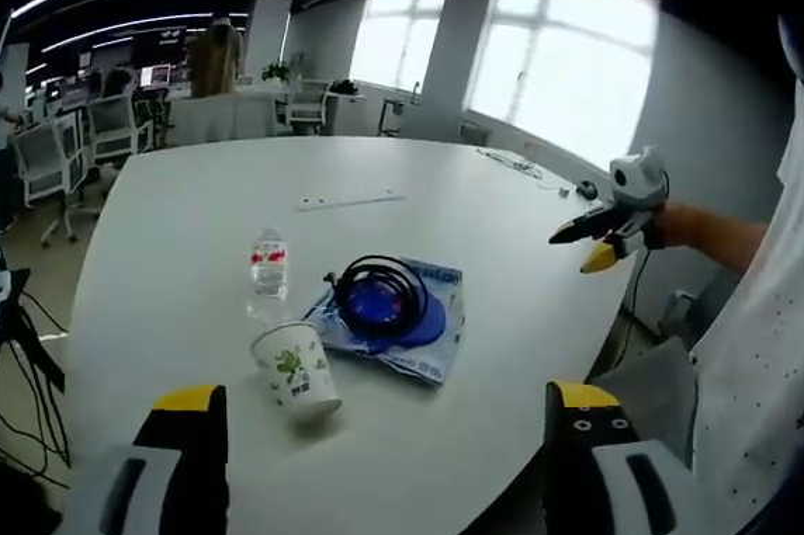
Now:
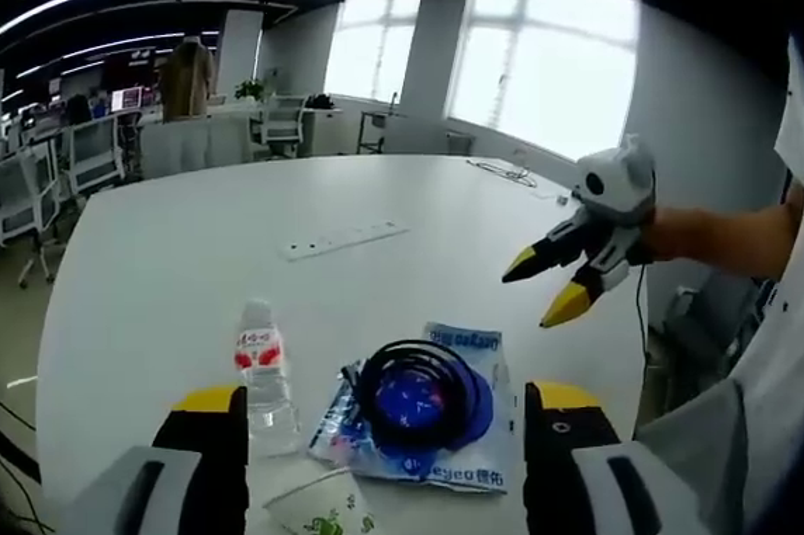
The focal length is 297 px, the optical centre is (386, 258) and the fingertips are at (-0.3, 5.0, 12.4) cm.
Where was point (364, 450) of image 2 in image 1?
[332, 324]
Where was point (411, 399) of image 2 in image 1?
[377, 303]
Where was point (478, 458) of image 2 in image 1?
[425, 358]
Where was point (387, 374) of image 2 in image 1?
[361, 282]
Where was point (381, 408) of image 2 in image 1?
[352, 305]
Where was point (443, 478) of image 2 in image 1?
[390, 359]
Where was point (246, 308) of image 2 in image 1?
[262, 231]
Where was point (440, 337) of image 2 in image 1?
[411, 269]
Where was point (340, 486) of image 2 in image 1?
[306, 334]
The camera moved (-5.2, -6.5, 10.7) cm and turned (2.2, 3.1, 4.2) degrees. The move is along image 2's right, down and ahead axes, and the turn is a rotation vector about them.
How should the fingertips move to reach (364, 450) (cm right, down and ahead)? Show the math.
In image 1: (332, 324)
Lens distortion: too large to triangulate
Depth by eye ≈ 19.5 cm
Right of the camera ≈ -1.7 cm
Down from the camera ≈ 14.9 cm
Offset = (right, down, depth) − fingertips = (-1.7, 14.9, 19.5) − (-0.3, 5.0, 12.4) = (-1.4, 9.9, 7.1) cm
Between the fingers? no
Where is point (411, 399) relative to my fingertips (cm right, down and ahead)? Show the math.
In image 1: (377, 303)
Lens distortion: too large to triangulate
Depth by eye ≈ 26.8 cm
Right of the camera ≈ 2.4 cm
Down from the camera ≈ 13.9 cm
Offset = (right, down, depth) − fingertips = (2.4, 13.9, 26.8) − (-0.3, 5.0, 12.4) = (2.7, 8.9, 14.4) cm
Between the fingers? no
